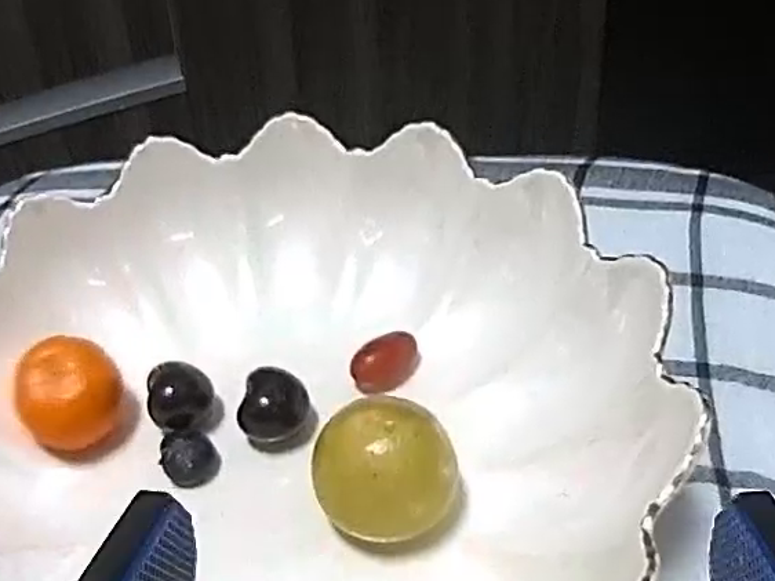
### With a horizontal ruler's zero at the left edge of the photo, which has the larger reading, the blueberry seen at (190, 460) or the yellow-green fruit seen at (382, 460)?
The yellow-green fruit.

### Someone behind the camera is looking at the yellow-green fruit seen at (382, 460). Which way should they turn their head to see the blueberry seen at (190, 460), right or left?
Left.

